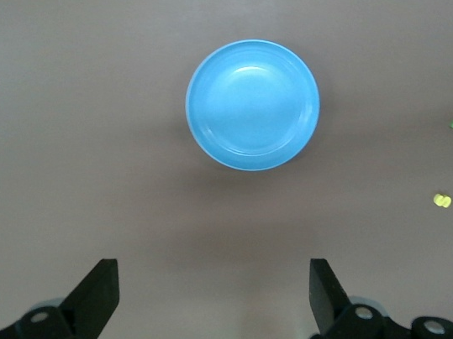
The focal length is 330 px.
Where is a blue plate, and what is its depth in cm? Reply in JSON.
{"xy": [252, 96], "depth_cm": 49.7}
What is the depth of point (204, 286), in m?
0.596
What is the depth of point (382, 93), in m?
0.503
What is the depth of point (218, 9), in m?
0.471
